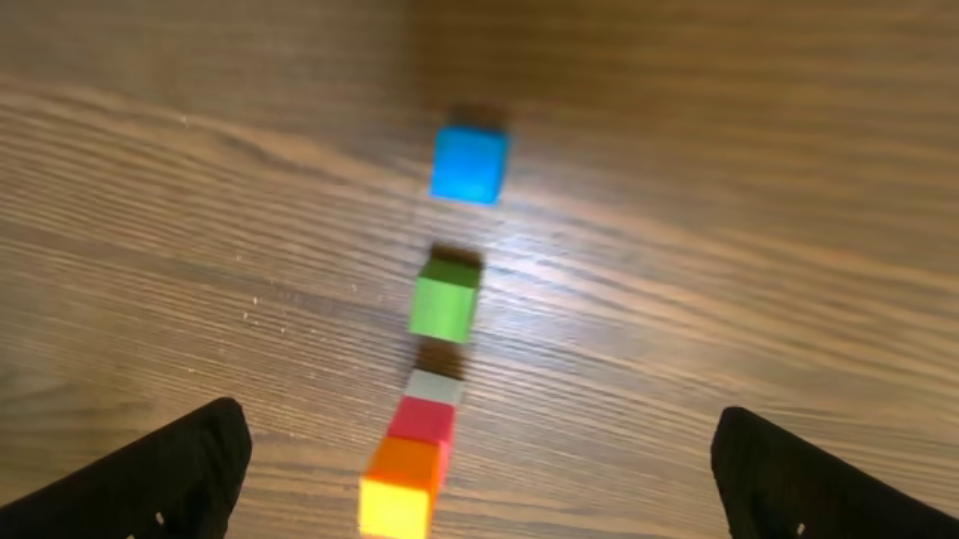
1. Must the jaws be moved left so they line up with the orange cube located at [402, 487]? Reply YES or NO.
YES
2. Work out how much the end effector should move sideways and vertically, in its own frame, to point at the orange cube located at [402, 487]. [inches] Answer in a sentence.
Shift 1.1 in left and 3.2 in down.
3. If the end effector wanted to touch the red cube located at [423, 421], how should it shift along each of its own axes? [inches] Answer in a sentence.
Measured from the fingertips in the tool frame, the red cube located at [423, 421] lies 1.0 in left, 3.2 in down and 3.2 in forward.
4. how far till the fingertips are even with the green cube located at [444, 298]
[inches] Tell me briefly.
Approx. 4.1 in.
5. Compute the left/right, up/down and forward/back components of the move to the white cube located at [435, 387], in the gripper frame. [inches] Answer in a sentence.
You'd move 0.9 in left, 3.5 in down and 4.5 in forward.
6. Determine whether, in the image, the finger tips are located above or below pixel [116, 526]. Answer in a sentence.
The finger tips appear above pixel [116, 526] in the image.
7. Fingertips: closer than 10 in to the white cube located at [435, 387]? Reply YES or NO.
YES
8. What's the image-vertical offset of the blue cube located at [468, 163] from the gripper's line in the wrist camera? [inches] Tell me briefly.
0.9 in up.
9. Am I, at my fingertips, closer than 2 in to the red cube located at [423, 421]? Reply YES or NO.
NO
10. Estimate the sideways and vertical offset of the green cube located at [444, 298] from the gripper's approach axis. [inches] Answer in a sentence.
To center the green cube located at [444, 298] on the tool axis, the gripper moves 0.6 in left and 1.3 in down.
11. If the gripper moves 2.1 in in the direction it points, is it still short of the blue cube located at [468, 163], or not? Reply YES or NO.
YES
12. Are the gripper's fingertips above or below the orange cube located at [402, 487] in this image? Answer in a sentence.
In the image, the gripper's fingertips are above the orange cube located at [402, 487].
